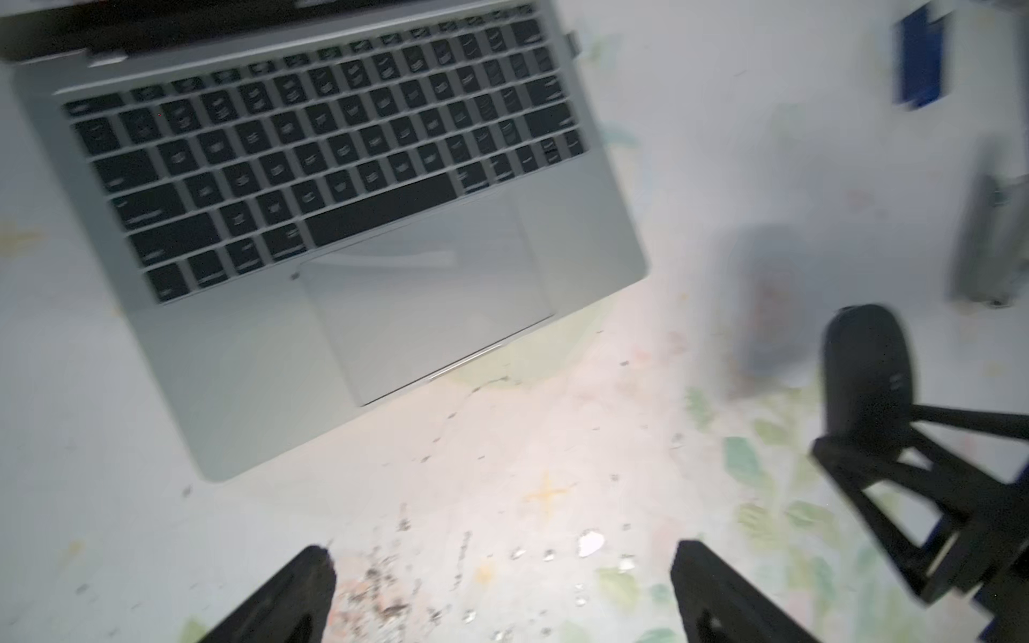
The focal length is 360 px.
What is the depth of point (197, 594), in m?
0.199
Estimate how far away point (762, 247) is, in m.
0.310
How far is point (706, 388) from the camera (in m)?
0.289
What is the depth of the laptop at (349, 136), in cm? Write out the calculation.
Physical size ≈ 31.3 cm
Edges: (97, 256), (564, 35)
Apparent size = √((564 − 97)² + (256 − 35)²) = 517 px
Depth = focal length × physical size ÷ apparent size = 360 × 31.3 ÷ 517 = 21.8 cm
